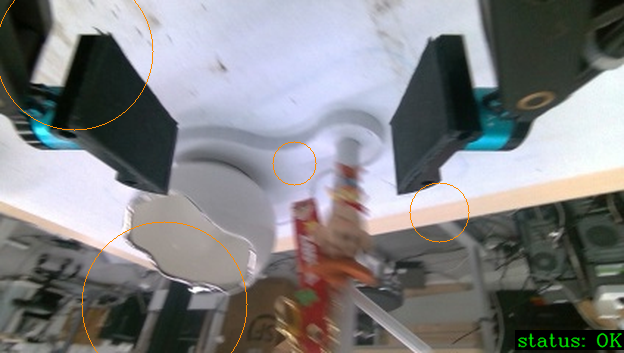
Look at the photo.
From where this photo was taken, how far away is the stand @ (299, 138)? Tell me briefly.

Maybe 28 centimetres.

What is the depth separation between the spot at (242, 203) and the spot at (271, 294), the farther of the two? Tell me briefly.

The spot at (271, 294) is 228 centimetres farther back.

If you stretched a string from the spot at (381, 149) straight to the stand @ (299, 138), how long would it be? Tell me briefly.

They're about 7 centimetres apart.

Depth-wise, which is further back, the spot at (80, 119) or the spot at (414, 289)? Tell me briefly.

The spot at (414, 289) is the farther one.

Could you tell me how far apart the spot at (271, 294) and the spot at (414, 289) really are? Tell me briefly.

It's about 110 centimetres.

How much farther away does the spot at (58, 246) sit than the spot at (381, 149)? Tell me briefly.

238 centimetres farther.

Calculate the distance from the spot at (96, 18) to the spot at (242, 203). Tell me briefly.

Roughly 16 centimetres in a straight line.

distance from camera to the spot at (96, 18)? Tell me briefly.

21 centimetres or so.

